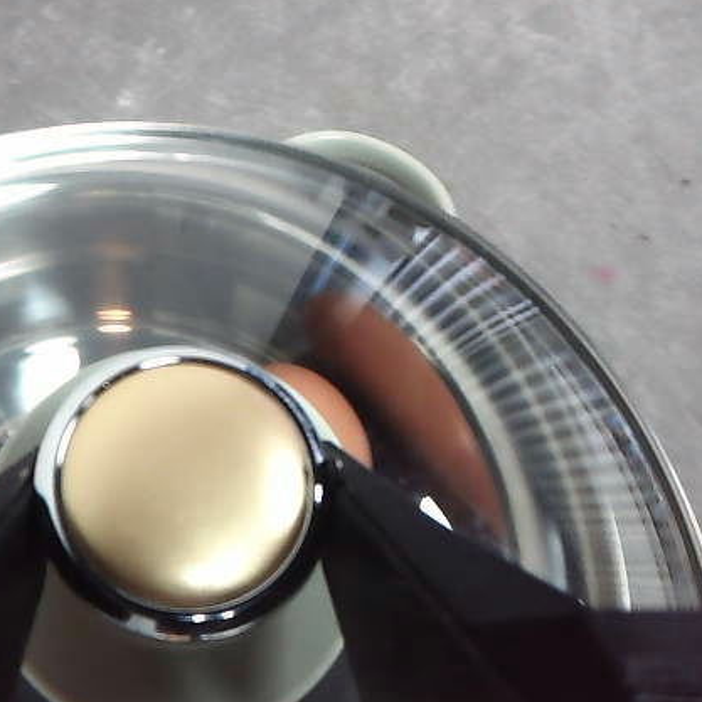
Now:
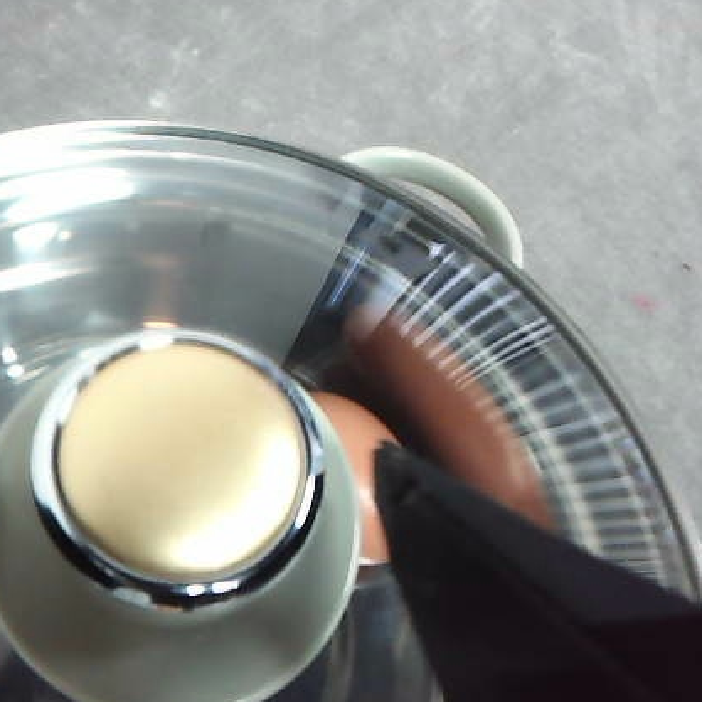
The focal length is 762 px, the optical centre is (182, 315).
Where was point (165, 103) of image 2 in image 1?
[133, 102]
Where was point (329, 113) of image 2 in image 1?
[292, 104]
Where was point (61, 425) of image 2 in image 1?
moved
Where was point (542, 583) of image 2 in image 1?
on the gripper
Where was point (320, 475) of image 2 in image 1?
moved
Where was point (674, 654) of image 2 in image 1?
on the gripper
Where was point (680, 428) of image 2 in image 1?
[639, 391]
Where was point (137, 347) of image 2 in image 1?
moved
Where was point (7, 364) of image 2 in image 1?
out of view
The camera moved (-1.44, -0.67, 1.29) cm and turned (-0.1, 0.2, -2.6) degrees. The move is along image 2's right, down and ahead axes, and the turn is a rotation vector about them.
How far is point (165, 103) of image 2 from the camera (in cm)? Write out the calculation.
Match in image 1: (133, 102)
Lens distortion: small
With the camera's turn undone = (133, 102) rotated by (0.1, -0.2, 2.6) degrees = (140, 98)
Shift in x = 140 − 165 = -25 px
Pixels from centre = 140 − 182 = -42 px
Depth = (focal length × move right − pixels from centre × move ahead) ÷ shift = (762 × (-1.44) − (-42) × 1.29) ÷ (-25) = (-1097.28 − (-54.18)) ÷ (-25) = -1043.1 ÷ (-25) = 41.7 cm
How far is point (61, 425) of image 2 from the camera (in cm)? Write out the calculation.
Match in image 1: it moved, so can't triangulate
Depth ≈ 12.2 cm
